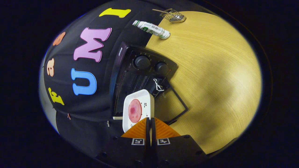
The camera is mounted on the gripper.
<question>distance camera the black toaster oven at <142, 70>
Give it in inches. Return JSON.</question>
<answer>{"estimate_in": 7.9}</answer>
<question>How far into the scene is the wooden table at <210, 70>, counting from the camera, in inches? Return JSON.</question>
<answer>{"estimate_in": 6.7}</answer>
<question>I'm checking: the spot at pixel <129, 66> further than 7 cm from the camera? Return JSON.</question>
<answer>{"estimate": true}</answer>
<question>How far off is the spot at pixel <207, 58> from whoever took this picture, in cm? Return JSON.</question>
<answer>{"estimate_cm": 17.3}</answer>
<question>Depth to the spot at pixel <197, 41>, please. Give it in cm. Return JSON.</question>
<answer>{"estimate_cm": 19.0}</answer>
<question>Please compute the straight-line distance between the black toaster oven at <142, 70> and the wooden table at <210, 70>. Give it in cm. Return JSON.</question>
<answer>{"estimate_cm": 19.8}</answer>
